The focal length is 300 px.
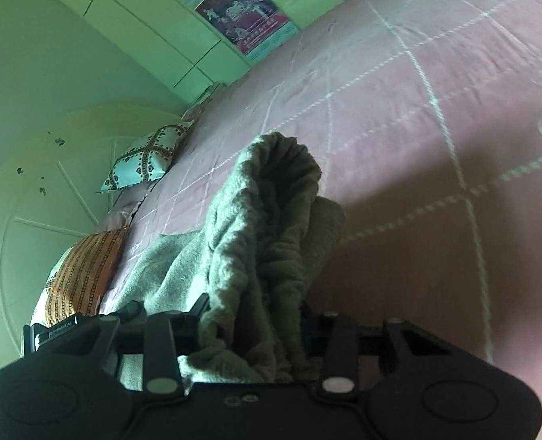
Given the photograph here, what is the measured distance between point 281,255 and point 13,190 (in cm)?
140.3

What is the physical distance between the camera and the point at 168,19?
158.4 cm

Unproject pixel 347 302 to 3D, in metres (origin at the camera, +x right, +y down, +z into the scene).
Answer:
(0.055, 0.059, 0.204)

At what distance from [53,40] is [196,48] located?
3.339 feet

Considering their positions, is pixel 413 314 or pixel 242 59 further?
pixel 242 59

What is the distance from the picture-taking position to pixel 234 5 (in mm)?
1499

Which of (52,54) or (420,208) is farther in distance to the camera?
(52,54)

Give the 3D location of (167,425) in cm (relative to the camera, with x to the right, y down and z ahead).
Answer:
(-1.9, 3.9, 4.4)

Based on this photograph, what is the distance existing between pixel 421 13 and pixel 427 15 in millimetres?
29

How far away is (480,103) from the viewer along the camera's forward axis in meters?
0.215

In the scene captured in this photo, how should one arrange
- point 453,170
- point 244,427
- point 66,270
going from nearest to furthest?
point 244,427
point 453,170
point 66,270

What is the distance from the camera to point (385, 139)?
289 mm

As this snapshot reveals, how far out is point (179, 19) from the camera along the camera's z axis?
1.586 metres

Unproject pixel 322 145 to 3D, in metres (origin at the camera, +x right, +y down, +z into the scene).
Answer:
(0.068, -0.098, 0.380)

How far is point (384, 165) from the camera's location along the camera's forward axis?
10.52 inches

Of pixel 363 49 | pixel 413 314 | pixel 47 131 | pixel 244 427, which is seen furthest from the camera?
pixel 47 131

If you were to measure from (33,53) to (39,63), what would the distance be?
0.339ft

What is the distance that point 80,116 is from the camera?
134.7 centimetres

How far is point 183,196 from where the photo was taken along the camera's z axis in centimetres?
70.2

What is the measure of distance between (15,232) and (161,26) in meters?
1.592

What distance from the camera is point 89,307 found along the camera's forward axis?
66.4cm

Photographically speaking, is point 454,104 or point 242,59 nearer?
point 454,104

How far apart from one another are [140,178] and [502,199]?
45.22 inches
